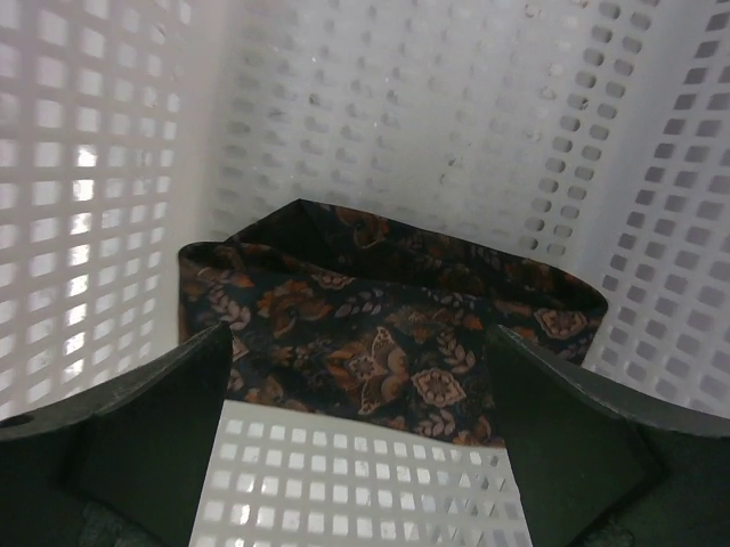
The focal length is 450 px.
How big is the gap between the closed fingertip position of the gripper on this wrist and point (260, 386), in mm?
52

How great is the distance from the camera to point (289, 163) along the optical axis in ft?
0.661

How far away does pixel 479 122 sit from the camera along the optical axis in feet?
0.661

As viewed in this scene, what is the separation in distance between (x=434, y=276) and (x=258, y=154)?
0.096 metres

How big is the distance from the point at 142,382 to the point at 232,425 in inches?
6.18

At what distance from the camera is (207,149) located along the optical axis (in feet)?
0.648

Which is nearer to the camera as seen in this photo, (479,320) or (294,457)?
(479,320)

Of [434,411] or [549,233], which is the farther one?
[549,233]

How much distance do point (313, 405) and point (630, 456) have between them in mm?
128

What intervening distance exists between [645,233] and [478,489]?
0.164m

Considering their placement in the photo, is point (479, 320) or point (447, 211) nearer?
point (479, 320)

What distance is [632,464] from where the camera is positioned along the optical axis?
2.68 inches

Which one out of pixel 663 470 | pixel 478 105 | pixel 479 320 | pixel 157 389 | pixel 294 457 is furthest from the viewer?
pixel 294 457

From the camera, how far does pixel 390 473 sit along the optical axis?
0.823 feet

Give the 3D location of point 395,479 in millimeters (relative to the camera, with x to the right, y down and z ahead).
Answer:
(18, 115, 250)

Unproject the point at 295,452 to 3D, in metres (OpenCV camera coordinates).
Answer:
(-0.037, 0.100, 0.248)

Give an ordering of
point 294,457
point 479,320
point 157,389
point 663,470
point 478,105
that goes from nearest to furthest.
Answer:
point 663,470 < point 157,389 < point 479,320 < point 478,105 < point 294,457

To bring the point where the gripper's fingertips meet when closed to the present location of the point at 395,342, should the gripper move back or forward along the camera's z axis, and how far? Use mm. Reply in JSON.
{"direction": "forward", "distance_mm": 23}

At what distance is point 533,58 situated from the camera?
0.641ft

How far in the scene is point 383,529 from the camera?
9.62 inches

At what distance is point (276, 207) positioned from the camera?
0.207 m

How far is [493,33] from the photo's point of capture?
191 millimetres

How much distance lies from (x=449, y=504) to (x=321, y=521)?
0.240ft

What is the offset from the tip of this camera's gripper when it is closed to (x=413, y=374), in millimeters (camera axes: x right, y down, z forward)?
(22, 18, 25)

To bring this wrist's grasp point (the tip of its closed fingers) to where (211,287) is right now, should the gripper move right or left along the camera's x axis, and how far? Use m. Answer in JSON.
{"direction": "left", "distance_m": 0.054}

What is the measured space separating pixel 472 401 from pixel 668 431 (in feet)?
0.376

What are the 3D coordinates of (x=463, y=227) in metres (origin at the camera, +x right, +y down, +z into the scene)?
(0.049, -0.023, 0.216)
